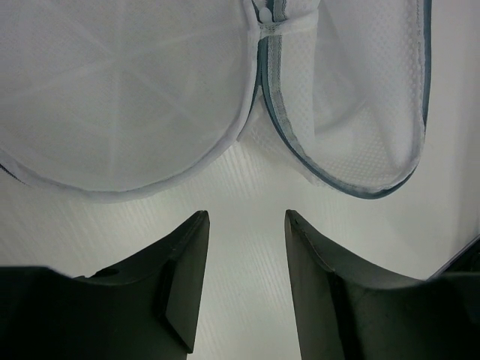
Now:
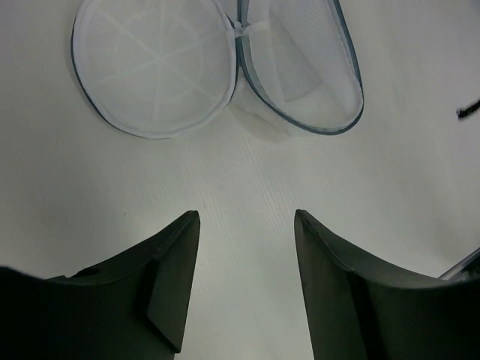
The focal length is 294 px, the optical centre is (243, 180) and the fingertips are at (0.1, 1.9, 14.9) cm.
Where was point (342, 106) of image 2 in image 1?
[391, 152]
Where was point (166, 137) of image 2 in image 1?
[129, 199]
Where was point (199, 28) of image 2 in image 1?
[195, 10]
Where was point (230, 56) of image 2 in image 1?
[248, 74]
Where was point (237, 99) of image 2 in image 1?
[246, 133]
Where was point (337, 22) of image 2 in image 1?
[420, 31]
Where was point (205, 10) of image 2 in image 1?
out of view
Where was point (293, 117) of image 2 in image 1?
[324, 165]
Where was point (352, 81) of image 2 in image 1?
[415, 125]
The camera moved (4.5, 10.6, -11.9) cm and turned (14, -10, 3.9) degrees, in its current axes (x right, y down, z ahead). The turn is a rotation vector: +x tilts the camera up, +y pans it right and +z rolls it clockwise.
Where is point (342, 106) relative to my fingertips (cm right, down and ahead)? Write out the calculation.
Same point in image 1: (391, 152)
Lens distortion: small
With the camera's turn undone = (391, 152) rotated by (-14, 10, -3.9) degrees = (463, 212)
Shift in x = 463 - 342 = 121 px
Pixels from centre = 463 - 243 = 220 px
Depth = (focal length × move right - pixels from centre × move ahead) / shift = (294 × 4.5 - 220 × (-11.9)) / 121 = (1323 - (-2618)) / 121 = 3941 / 121 = 32.6 cm
Right of the camera = (x - centre x) × depth / focal length = (342 - 243) × 32.6 / 294 = 11.0 cm
Down from the camera = (y - centre y) × depth / focal length = (106 - 180) × 32.6 / 294 = -8.2 cm
From the fingertips = (right, down, depth) - fingertips = (11.0, -8.2, 32.6) - (0.1, 1.9, 14.9) = (10.9, -10.1, 17.7) cm
Is that point where the fingertips would close? no
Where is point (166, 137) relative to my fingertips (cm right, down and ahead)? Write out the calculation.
Same point in image 1: (129, 199)
Lens distortion: small
With the camera's turn undone = (129, 199) rotated by (-14, 10, -3.9) degrees = (185, 277)
Shift in y = 277 - 137 = 140 px
Pixels from centre = 277 - 180 = 97 px
Depth = (focal length × move down - pixels from centre × move ahead) / shift = (294 × 10.6 - 97 × (-11.9)) / 140 = (3116.4 - (-1154.3)) / 140 = 4270.7 / 140 = 30.5 cm
Right of the camera = (x - centre x) × depth / focal length = (166 - 243) × 30.5 / 294 = -8.0 cm
Down from the camera = (y - centre y) × depth / focal length = (137 - 180) × 30.5 / 294 = -4.5 cm
From the fingertips = (right, down, depth) - fingertips = (-8.0, -4.5, 30.5) - (0.1, 1.9, 14.9) = (-8.1, -6.4, 15.6) cm
Is that point where the fingertips would close? no
